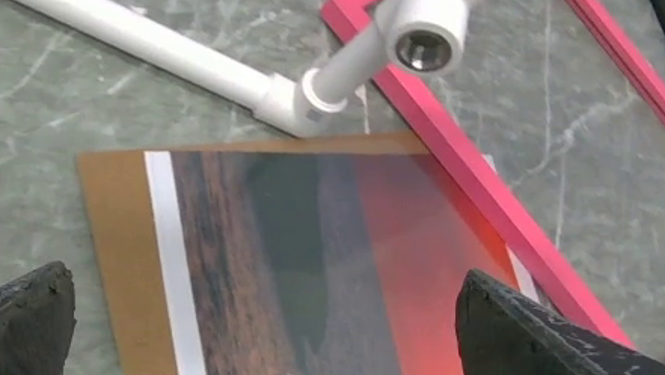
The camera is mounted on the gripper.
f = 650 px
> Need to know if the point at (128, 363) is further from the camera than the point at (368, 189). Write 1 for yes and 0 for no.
0
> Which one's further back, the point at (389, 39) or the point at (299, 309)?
the point at (299, 309)
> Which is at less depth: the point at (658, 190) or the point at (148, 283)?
the point at (148, 283)
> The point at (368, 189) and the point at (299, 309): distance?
about 11.1 centimetres
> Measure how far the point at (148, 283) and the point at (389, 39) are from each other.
about 18.7 centimetres
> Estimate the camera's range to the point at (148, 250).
about 36.9 centimetres
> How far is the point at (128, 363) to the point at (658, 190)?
about 55.5 centimetres
